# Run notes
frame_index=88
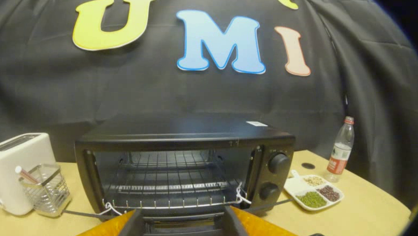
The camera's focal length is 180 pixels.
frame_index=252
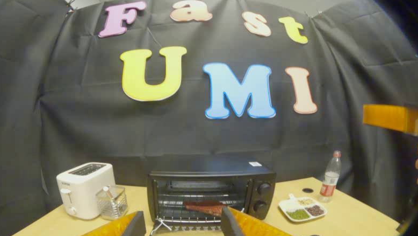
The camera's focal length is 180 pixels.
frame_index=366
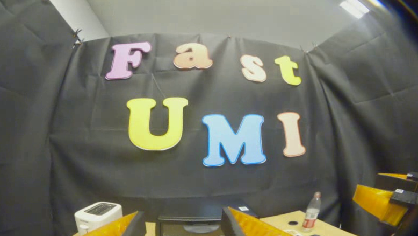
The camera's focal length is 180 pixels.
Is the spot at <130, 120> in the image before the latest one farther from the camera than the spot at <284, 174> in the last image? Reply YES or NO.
NO

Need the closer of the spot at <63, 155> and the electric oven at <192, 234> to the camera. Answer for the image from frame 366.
The electric oven at <192, 234>

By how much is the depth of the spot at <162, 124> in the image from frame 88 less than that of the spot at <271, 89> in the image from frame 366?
83.8 cm

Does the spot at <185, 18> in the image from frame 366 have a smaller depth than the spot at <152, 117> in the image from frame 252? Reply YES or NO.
NO

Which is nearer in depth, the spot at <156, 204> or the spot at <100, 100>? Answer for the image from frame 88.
The spot at <156, 204>

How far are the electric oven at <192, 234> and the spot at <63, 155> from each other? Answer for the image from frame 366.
87.8 cm

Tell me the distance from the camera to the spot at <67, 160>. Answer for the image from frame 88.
48.9 cm

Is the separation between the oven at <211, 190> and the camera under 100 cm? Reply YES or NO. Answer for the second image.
YES

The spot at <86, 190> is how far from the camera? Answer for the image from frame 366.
72.3 cm

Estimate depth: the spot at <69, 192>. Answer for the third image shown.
66.7 cm

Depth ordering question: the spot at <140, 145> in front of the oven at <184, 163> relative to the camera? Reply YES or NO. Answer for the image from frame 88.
YES

